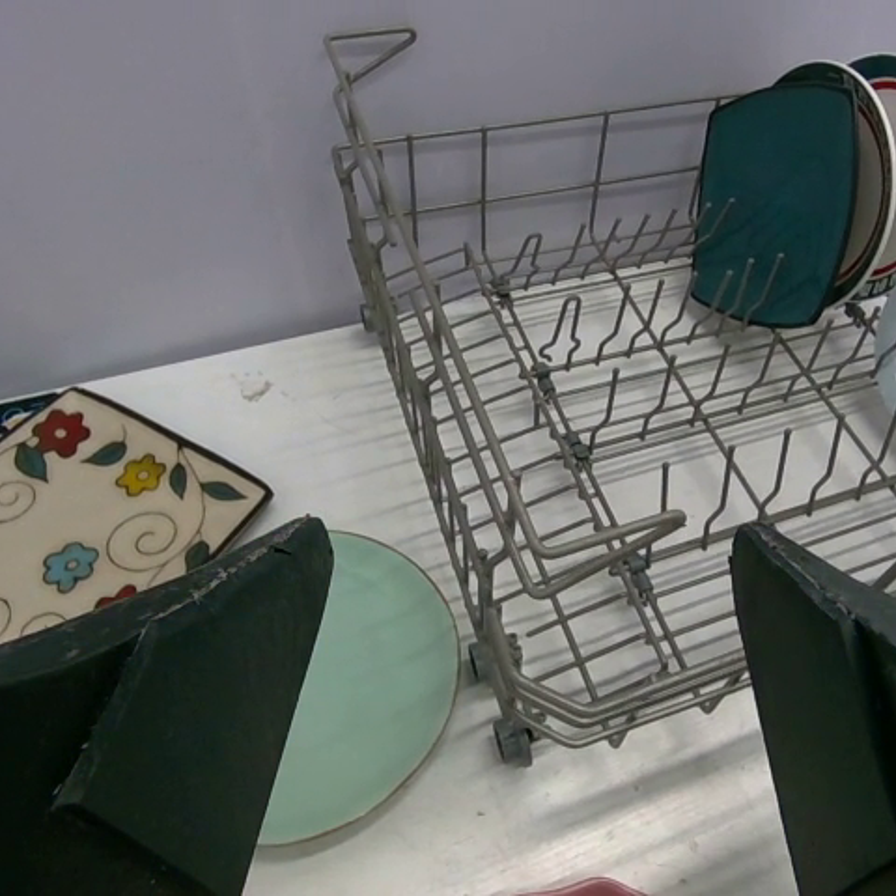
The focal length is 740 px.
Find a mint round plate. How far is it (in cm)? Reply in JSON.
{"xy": [383, 676], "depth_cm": 46.8}
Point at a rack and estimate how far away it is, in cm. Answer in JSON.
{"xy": [602, 420], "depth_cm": 60.4}
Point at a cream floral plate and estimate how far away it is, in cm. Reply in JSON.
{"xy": [96, 504], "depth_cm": 53.0}
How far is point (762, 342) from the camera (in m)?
0.677
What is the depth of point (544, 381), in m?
0.599
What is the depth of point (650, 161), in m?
0.667
